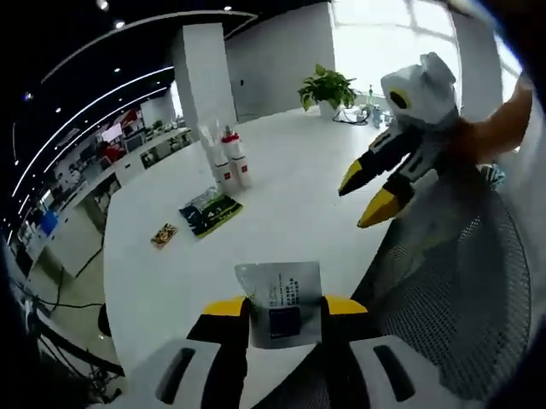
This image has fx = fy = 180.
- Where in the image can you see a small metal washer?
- small metal washer not found
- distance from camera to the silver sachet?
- 10.8 centimeters
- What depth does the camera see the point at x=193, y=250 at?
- 30.0 centimeters
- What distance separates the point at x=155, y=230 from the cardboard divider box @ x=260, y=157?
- can't see any cardboard divider box
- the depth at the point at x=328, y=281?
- 22.3 centimeters
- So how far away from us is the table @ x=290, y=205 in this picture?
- 36.2 centimeters
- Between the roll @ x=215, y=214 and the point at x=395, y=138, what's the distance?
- roll not visible
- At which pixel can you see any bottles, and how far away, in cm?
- x=228, y=159, 38.7 centimeters
